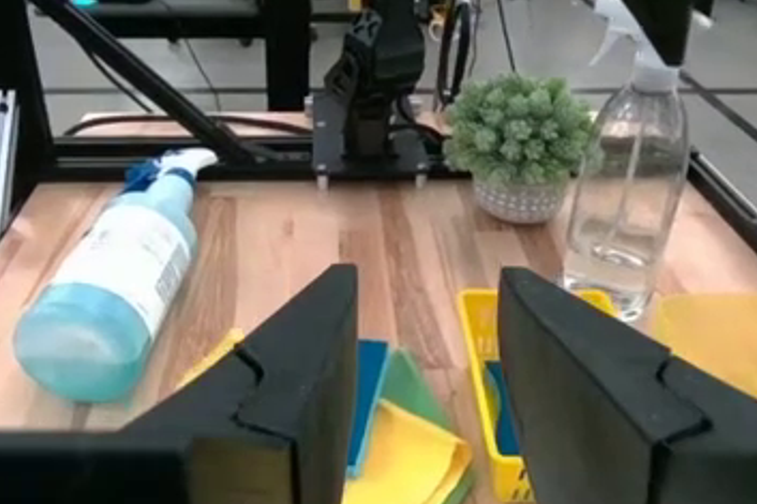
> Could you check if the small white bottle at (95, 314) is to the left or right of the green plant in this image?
Left.
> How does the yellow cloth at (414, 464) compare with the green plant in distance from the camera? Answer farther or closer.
Closer.
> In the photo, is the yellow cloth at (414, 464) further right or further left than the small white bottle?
Right.
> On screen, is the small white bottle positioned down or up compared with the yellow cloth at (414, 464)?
Up.
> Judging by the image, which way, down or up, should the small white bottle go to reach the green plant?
Up.
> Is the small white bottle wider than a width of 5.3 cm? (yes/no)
Yes.
